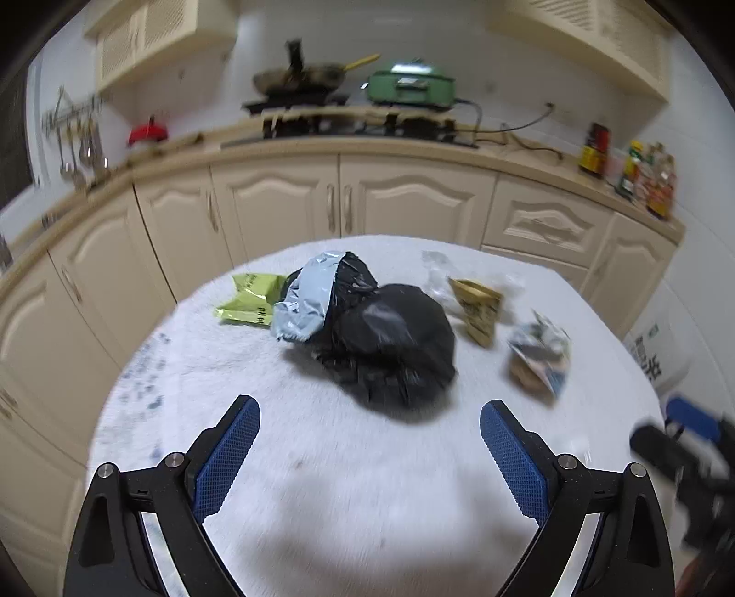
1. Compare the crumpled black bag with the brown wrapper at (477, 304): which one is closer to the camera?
crumpled black bag
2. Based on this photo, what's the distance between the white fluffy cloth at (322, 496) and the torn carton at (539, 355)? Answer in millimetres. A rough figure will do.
173
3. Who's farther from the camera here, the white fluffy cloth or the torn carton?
torn carton
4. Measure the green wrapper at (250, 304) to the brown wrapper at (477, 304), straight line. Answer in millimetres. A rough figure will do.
194
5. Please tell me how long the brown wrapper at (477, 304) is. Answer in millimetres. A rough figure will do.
53
